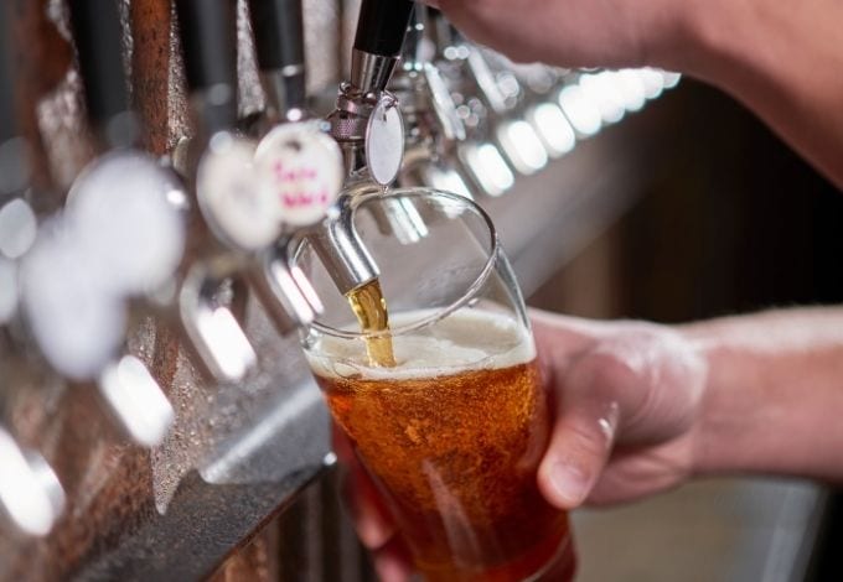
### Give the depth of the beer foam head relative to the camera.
about 71.0 cm

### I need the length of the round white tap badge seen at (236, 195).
about 4.6 cm

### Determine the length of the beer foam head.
about 8.2 cm

